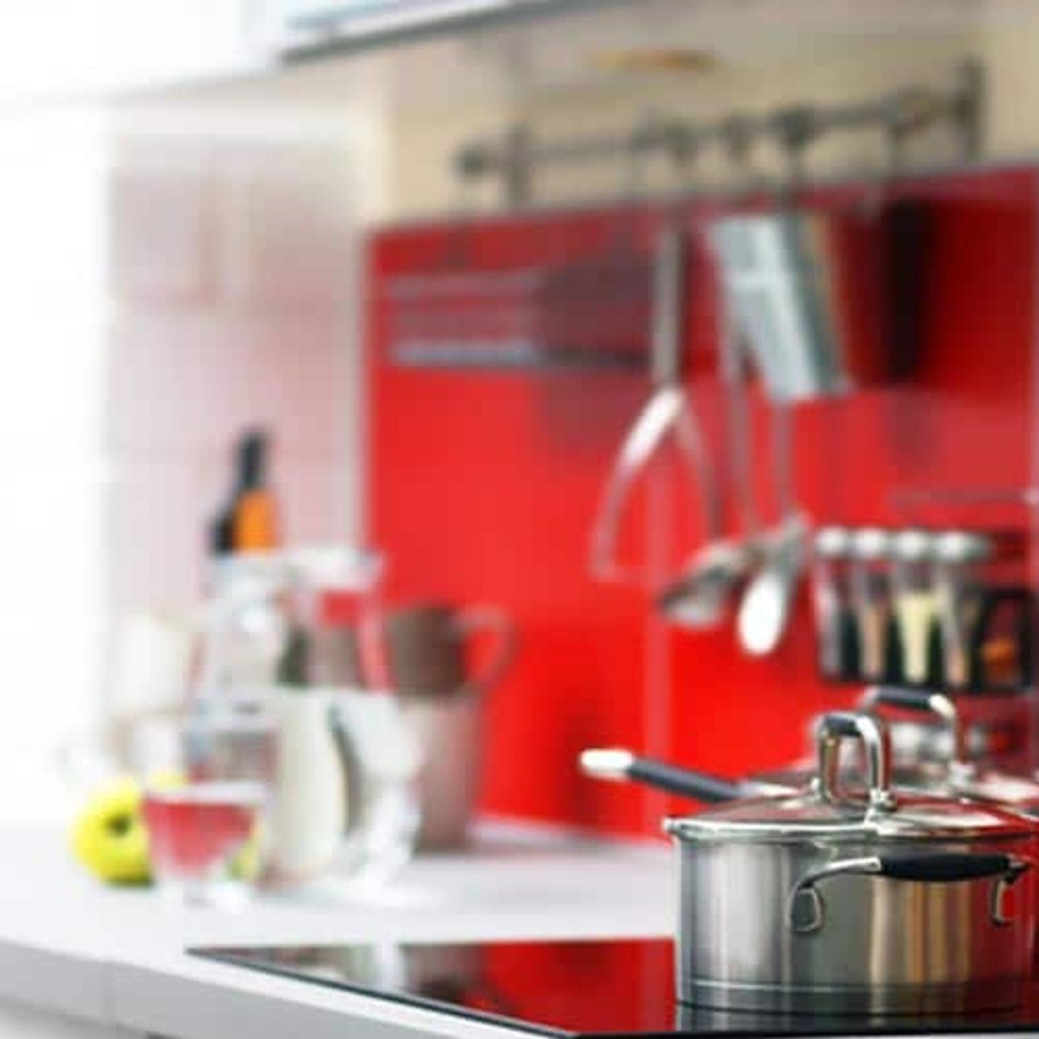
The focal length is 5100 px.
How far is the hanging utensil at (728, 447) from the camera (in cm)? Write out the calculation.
Opposite edges: (709, 134), (709, 629)
True span ≈ 30.9 cm
Span in the image = 629 - 134 = 495 px
Distance = focal length × true span / span in the image = 5100 × 30.9 / 495 = 318.4 cm
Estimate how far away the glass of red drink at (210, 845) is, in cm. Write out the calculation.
Opposite edges: (139, 802), (266, 801)
True span ≈ 7.2 cm
Span in the image = √((266 - 139)² + (802 - 801)²) = 127 px
Distance = focal length × true span / span in the image = 5100 × 7.2 / 127 = 289.1 cm
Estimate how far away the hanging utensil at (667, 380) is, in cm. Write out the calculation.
Opposite edges: (673, 127), (632, 579)
True span ≈ 28.7 cm
Span in the image = √((673 - 632)² + (579 - 127)²) = 454 px
Distance = focal length × true span / span in the image = 5100 × 28.7 / 454 = 322.4 cm
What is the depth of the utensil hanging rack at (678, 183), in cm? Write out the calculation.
Opposite edges: (453, 176), (983, 103)
True span ≈ 34.4 cm
Span in the image = √((983 - 453)² + (176 - 103)²) = 535 px
Distance = focal length × true span / span in the image = 5100 × 34.4 / 535 = 327.9 cm
